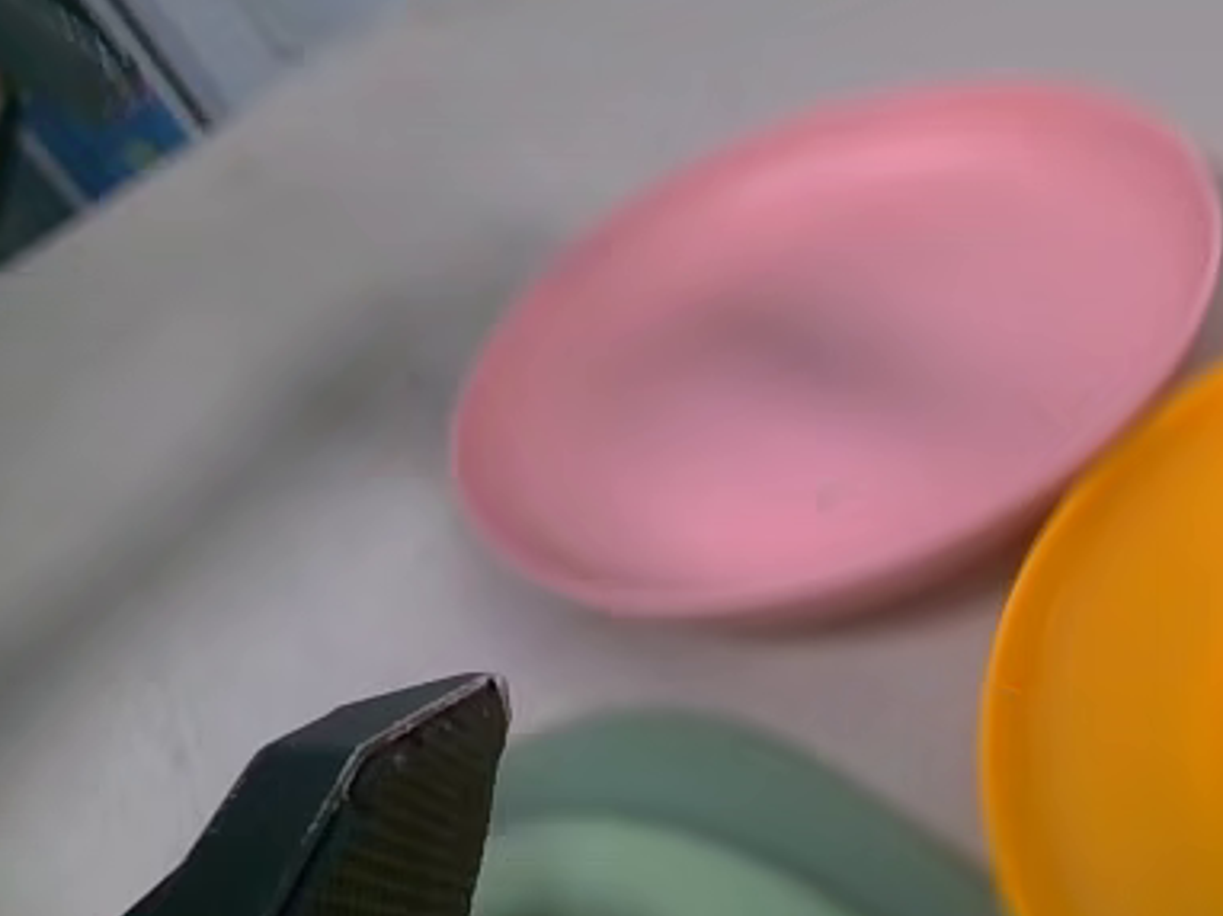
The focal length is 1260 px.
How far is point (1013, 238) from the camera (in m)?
0.314
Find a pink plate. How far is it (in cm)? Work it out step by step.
Location: (834, 357)
Edges: (487, 534), (1209, 173)
Size in the image = sqrt((1209 - 487)**2 + (534 - 173)**2) = 807 px
Actual size ~ 18.1 cm
Depth = focal length * actual size / size in the image = 1260 * 18.1 / 807 = 28.3 cm
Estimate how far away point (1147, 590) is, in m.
0.225
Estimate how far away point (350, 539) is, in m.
0.336
